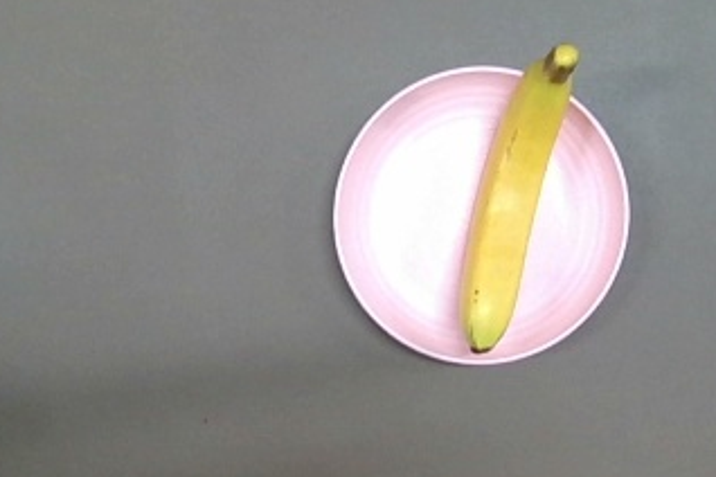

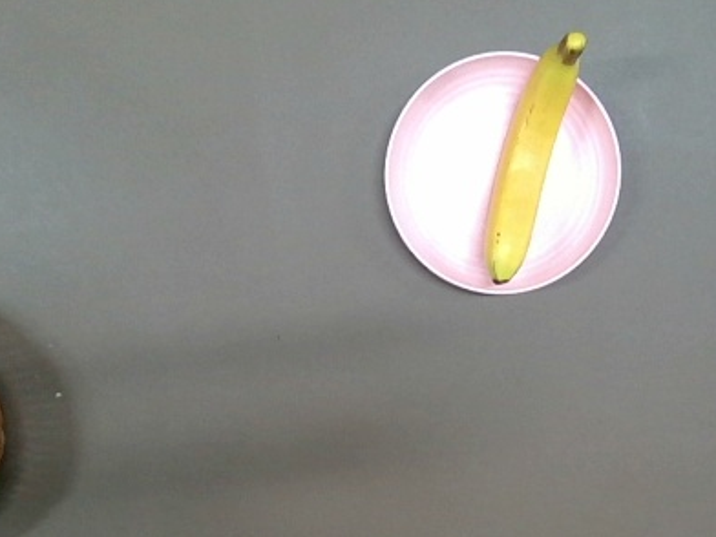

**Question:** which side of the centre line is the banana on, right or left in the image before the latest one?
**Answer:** Right.

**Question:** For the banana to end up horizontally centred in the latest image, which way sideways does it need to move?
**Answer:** Left.

